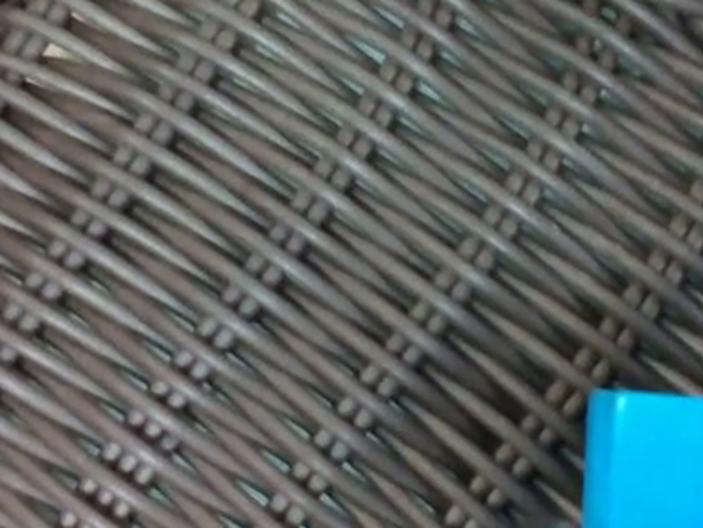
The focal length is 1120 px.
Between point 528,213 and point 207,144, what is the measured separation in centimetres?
4.7

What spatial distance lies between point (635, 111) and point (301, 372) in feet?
0.194

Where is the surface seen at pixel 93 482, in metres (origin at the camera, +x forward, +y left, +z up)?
(0.160, 0.036, -0.031)

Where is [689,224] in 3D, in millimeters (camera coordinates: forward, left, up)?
(153, -47, 5)

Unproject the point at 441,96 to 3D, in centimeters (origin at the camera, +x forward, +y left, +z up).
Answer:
(16.0, -1.3, 2.4)

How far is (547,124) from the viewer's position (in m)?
0.157

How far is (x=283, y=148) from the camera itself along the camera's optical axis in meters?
0.162

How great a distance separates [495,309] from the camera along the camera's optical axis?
156 mm

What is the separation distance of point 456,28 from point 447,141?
1.6 centimetres

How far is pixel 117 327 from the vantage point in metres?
0.163

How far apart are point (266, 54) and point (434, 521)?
71mm

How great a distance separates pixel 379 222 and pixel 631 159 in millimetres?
36

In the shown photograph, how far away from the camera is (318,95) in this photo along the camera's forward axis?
0.527ft

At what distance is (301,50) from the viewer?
163mm

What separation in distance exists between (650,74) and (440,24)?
1.19 inches

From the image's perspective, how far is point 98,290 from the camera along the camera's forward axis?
0.163 metres

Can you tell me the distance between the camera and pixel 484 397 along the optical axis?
155mm

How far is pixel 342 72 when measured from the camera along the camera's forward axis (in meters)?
0.162
